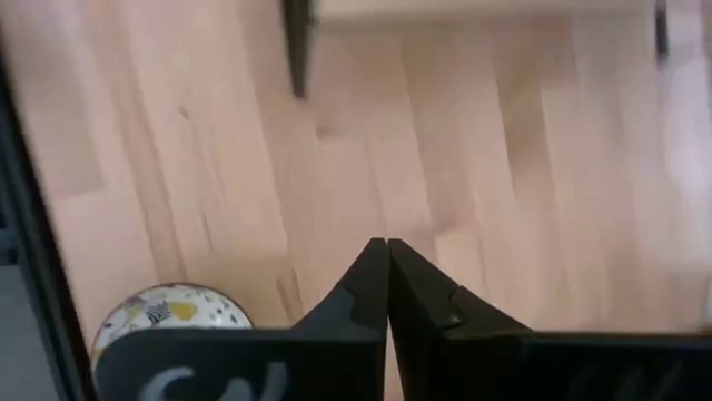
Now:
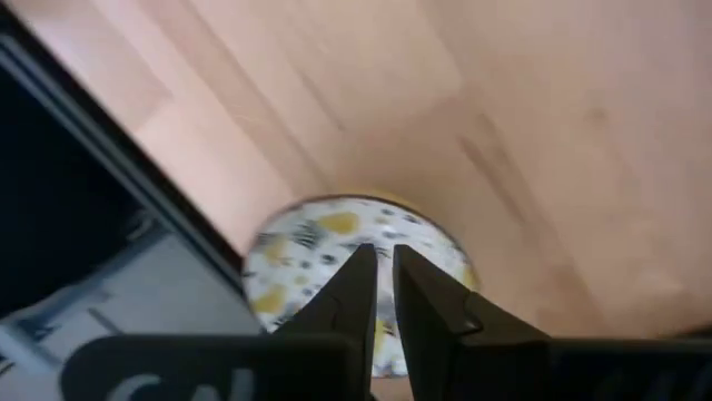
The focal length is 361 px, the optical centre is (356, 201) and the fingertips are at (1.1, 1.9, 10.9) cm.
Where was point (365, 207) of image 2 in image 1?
[205, 302]
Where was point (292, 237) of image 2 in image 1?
[145, 310]
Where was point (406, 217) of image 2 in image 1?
[230, 317]
